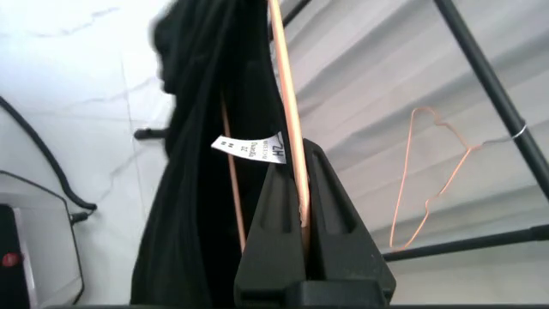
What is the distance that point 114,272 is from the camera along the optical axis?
940 millimetres

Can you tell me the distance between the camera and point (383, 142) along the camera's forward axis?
131.5 cm

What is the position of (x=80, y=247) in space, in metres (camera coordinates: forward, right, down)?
(0.903, -0.630, 0.304)

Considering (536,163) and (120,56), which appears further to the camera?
(120,56)

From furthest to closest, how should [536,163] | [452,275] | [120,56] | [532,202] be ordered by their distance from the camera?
[120,56] → [452,275] → [532,202] → [536,163]

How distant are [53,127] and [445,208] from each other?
1513 mm

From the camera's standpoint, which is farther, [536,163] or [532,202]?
[532,202]

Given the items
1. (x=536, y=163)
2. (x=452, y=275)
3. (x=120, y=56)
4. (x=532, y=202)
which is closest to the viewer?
(x=536, y=163)

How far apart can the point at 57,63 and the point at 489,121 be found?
1.653 m

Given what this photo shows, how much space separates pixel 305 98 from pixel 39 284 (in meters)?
1.378

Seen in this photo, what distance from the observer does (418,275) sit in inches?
45.46

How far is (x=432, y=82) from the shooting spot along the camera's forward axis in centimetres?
112.9

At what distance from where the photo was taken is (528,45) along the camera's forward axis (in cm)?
88.8

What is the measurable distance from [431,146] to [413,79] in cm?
29.9

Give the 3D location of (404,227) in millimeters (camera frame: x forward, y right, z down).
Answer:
(1213, 584, 316)

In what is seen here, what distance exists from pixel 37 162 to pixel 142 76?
1.918 ft

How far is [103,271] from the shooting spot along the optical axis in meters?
0.920

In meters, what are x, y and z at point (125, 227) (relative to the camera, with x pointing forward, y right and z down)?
(1.013, -0.536, 0.267)

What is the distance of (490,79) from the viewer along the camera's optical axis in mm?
544

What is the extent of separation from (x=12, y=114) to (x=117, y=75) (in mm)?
420

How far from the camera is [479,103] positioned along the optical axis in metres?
1.007

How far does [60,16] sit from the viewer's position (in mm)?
1169
